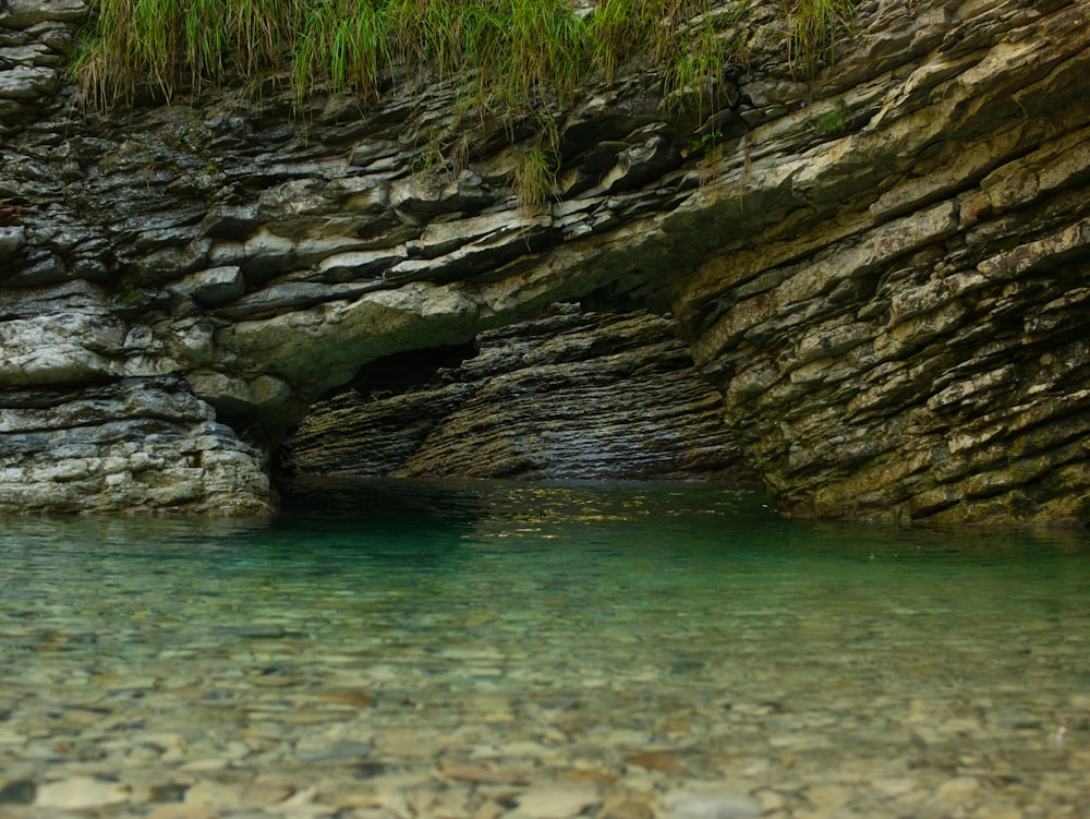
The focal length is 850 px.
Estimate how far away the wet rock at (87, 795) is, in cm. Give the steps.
Edge pixels: (36, 793), (130, 793)
Physical size ≈ 19.7 cm
Size in the image = 130 - 36 = 94 px
Depth = focal length × physical size / size in the image = 850 × 19.7 / 94 = 178.1 cm
